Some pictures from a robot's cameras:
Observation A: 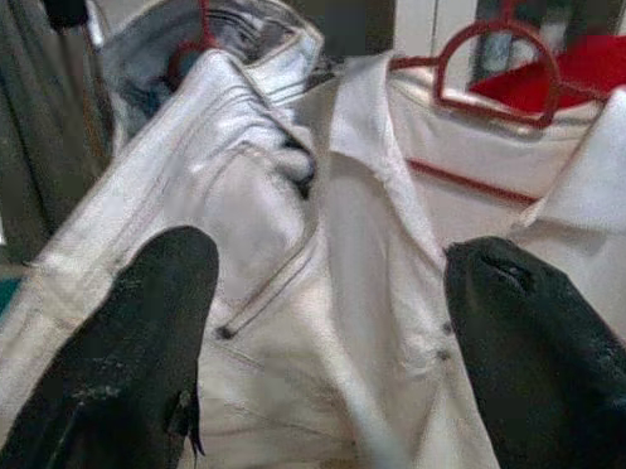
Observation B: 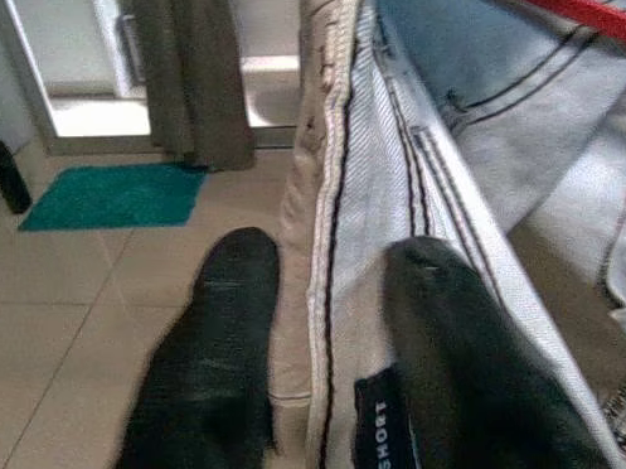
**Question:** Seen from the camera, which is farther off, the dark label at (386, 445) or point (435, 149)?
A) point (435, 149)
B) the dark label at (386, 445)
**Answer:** A

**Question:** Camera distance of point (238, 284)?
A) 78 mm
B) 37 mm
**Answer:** A

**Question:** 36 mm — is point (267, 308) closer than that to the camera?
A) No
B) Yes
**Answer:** A

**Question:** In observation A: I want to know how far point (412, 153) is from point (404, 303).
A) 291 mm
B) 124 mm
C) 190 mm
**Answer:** B

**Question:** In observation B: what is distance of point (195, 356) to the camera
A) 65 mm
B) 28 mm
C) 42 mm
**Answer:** A

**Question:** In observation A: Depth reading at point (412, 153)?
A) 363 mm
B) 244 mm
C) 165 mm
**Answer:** A

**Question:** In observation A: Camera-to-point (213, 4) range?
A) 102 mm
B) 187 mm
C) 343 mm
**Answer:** C

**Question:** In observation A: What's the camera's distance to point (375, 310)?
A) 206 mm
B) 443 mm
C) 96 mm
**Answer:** B

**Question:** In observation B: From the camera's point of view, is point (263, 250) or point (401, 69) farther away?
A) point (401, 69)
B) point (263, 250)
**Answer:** A

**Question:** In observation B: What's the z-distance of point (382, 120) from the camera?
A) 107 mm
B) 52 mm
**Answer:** A

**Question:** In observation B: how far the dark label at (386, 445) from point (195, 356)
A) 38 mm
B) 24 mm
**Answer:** A

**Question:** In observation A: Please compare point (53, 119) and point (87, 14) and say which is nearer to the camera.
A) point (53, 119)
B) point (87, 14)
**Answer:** B

